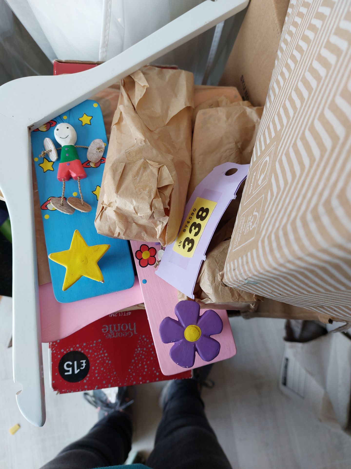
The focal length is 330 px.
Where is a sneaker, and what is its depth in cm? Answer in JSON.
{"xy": [107, 403], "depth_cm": 67.7}
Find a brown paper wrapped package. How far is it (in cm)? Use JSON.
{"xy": [148, 157], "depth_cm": 33.1}
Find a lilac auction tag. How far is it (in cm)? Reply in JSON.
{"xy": [200, 225], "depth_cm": 35.1}
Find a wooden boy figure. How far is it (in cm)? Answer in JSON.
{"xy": [71, 164], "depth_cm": 39.2}
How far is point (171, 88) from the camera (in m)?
0.405
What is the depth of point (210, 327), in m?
0.378
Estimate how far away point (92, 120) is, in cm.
41.9
